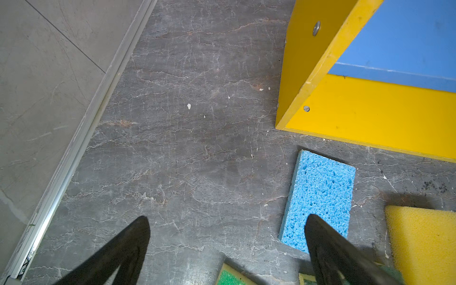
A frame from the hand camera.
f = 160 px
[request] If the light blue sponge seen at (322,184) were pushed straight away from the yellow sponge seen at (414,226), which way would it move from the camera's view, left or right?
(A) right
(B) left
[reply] (B) left
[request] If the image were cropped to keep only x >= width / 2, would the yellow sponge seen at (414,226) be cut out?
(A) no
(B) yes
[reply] (A) no
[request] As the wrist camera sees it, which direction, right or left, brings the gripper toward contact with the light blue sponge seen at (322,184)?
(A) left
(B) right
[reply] (B) right
